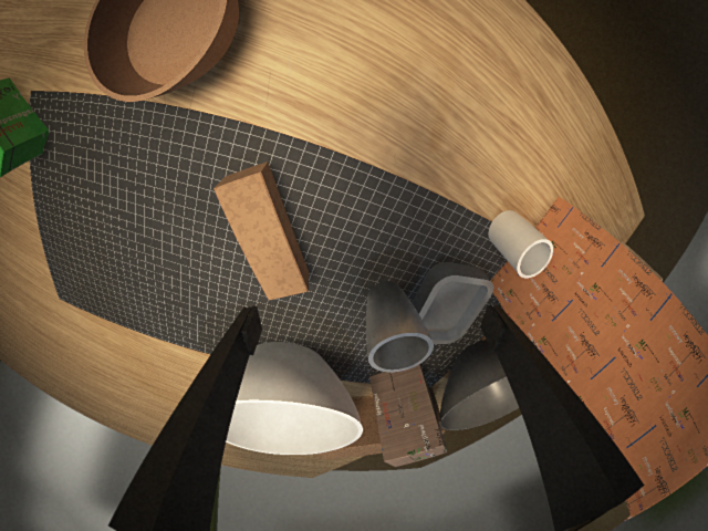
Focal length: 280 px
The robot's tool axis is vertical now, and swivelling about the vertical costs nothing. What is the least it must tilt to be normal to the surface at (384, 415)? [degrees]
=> 90
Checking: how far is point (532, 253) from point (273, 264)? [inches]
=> 7
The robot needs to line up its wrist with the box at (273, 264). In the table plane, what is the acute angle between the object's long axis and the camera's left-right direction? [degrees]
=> 78
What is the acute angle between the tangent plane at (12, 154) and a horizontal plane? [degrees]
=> 90
